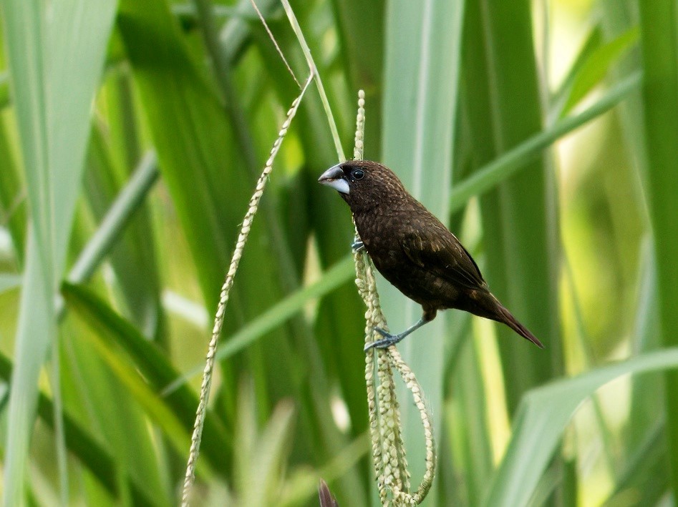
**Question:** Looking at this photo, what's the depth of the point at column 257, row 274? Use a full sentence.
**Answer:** Looking through the camera, the point at column 257, row 274 is about 686 mm away.

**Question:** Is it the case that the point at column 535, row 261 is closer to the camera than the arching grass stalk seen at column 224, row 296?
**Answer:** no

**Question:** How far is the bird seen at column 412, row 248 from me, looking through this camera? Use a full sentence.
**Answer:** The bird seen at column 412, row 248 lies at roughly 494 mm from the camera.

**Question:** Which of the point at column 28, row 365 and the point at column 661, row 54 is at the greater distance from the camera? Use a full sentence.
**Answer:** Comparing how far the point at column 28, row 365 and the point at column 661, row 54 are from the camera, the farther is the point at column 661, row 54.

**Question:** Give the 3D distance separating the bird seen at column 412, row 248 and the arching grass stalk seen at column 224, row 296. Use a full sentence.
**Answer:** The real-world distance between the bird seen at column 412, row 248 and the arching grass stalk seen at column 224, row 296 is approximately 137 mm.

